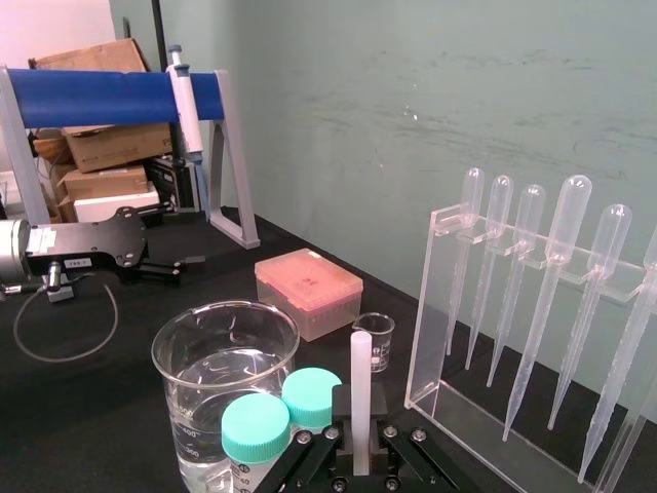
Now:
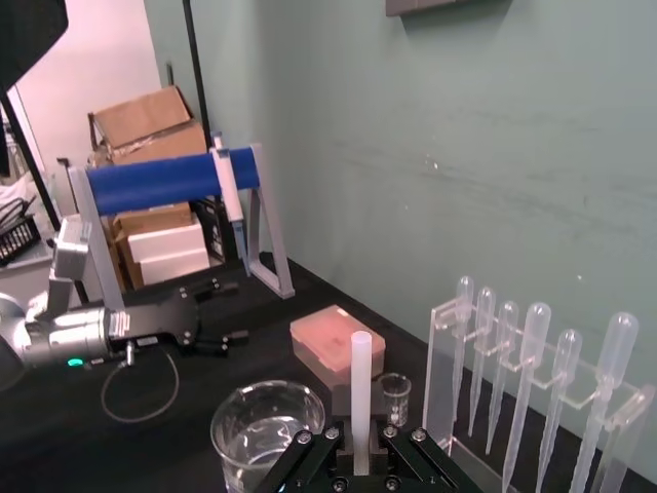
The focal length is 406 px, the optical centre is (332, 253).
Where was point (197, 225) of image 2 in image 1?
[153, 193]
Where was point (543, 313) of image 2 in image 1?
[583, 186]
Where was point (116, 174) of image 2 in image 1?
[47, 79]
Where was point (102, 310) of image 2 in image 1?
[17, 222]
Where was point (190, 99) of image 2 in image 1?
[148, 54]
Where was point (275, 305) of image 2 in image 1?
[237, 255]
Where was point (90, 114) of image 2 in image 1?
[32, 60]
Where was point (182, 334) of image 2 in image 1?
[123, 255]
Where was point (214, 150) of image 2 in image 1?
[171, 68]
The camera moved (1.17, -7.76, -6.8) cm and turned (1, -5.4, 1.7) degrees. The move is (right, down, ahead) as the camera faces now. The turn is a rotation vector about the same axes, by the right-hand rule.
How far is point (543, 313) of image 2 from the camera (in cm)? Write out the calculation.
In image 1: (583, 186)
Lens distortion: small
With the camera's turn undone = (583, 186) rotated by (-1, 5.4, -1.7) degrees = (636, 181)
Shift in y = 181 - 313 = -132 px
Pixels from centre = 181 - 253 = -72 px
Depth = (focal length * move down - pixels from centre * move ahead) / shift = (406 * (-7.76) - (-72) * (-6.8)) / (-132) = (-3150.56 - 489.6) / (-132) = -3640.16 / (-132) = 27.6 cm
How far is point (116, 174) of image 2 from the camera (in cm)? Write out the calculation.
In image 1: (47, 79)
Lens distortion: small
With the camera's turn undone = (47, 79) rotated by (-1, 5.4, -1.7) degrees = (98, 105)
Shift in y = 105 - 174 = -69 px
Pixels from centre = 105 - 253 = -148 px
Depth = (focal length * move down - pixels from centre * move ahead) / shift = (406 * (-7.76) - (-148) * (-6.8)) / (-69) = (-3150.56 - 1006.4) / (-69) = -4156.96 / (-69) = 60.2 cm
